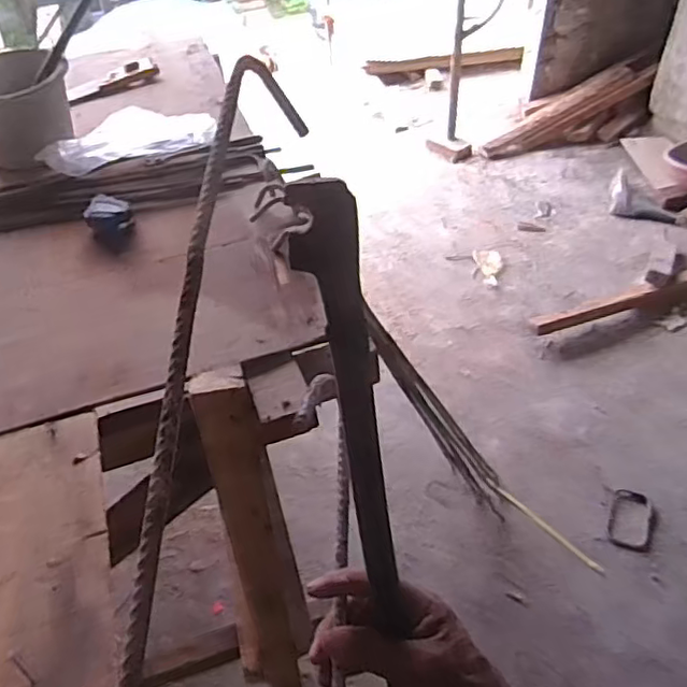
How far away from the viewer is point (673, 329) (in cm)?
220.2

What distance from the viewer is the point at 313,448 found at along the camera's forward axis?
1.87m

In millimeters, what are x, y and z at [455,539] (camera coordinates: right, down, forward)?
(283, 498, 1676)

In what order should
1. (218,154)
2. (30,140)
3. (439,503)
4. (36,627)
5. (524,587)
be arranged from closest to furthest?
(218,154), (36,627), (30,140), (524,587), (439,503)

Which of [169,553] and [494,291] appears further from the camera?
[494,291]

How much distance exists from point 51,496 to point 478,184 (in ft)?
8.17

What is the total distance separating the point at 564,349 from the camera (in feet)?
6.91

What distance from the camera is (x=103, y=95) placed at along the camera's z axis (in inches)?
56.94

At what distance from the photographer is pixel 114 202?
103.7cm

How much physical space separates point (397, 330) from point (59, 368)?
1510 millimetres

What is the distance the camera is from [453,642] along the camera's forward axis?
0.43 m

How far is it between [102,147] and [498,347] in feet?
4.65

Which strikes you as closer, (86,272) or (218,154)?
(218,154)

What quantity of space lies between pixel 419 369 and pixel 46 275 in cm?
133.7

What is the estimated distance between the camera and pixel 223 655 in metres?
1.30

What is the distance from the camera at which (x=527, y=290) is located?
94.81 inches

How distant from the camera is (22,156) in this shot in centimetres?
121.3

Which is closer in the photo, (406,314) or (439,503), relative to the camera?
(439,503)

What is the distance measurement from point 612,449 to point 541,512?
0.30 meters

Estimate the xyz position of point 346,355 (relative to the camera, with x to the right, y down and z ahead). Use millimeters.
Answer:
(2, 6, 360)

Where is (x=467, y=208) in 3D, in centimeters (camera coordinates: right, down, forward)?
(50.7, -55.9, 272.1)

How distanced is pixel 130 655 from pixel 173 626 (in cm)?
143.3

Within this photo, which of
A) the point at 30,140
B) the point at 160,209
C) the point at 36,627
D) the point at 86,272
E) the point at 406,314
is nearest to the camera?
the point at 36,627
